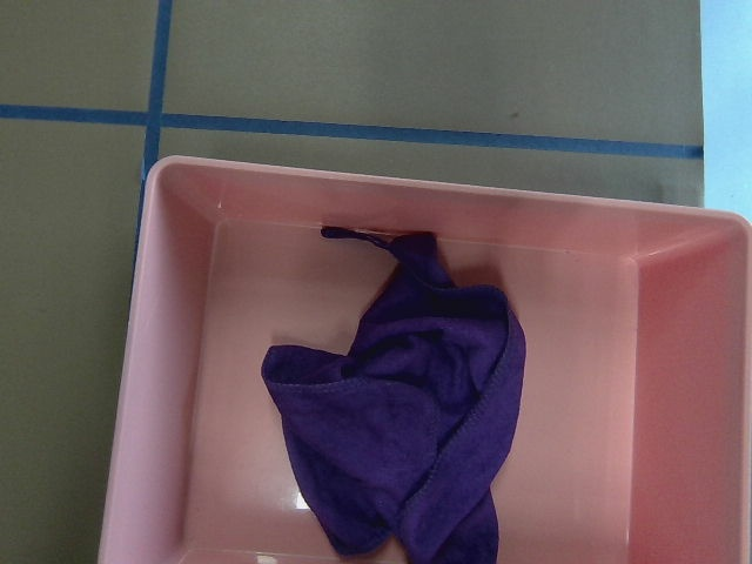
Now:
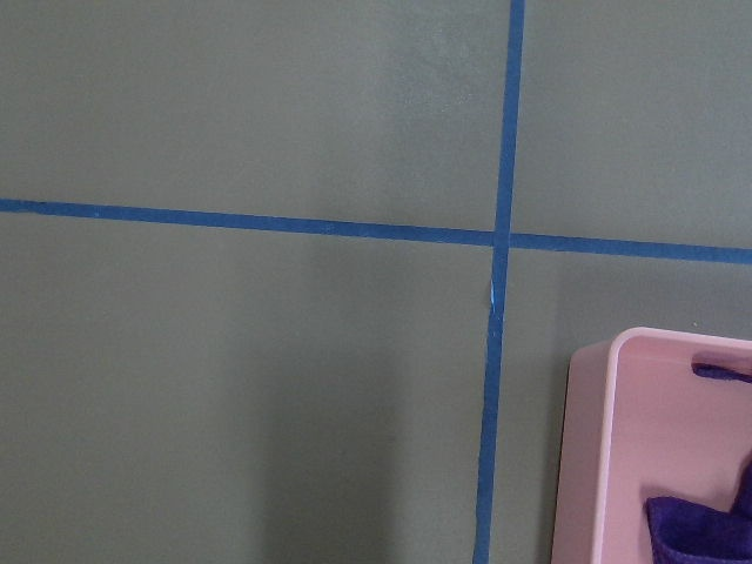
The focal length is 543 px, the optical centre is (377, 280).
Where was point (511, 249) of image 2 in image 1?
[162, 128]
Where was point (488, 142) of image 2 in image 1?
[142, 29]
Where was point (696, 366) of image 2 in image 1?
[323, 229]
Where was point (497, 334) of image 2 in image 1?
hidden
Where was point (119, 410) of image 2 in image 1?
out of view
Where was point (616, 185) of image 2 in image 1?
[260, 68]
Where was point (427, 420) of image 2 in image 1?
[78, 289]
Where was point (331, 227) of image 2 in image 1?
out of view
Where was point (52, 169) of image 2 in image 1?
out of view
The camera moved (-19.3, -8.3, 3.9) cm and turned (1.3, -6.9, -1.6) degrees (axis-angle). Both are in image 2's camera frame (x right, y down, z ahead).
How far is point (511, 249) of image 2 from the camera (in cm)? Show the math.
Match in image 1: (162, 128)
Lens distortion: small
With the camera's turn undone = (162, 128) rotated by (-1.3, 6.9, 1.6) degrees = (239, 142)
Parallax in x = 239 − 511 = -272 px
Pixels from centre = 239 − 377 = -138 px
Depth = (focal length × move right − pixels from centre × move ahead) / parallax = (543 × (-19.3) − (-138) × 3.9) / (-272) = (-10479.9 − (-538.2)) / (-272) = -9941.7 / (-272) = 36.6 cm
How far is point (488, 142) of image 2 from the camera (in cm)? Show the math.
Match in image 1: (142, 29)
Lens distortion: small
With the camera's turn undone = (142, 29) rotated by (-1.3, 6.9, 1.6) degrees = (224, 49)
Parallax in x = 224 − 488 = -264 px
Pixels from centre = 224 − 377 = -153 px
Depth = (focal length × move right − pixels from centre × move ahead) / parallax = (543 × (-19.3) − (-153) × 3.9) / (-264) = (-10479.9 − (-596.7)) / (-264) = -9883.2 / (-264) = 37.4 cm
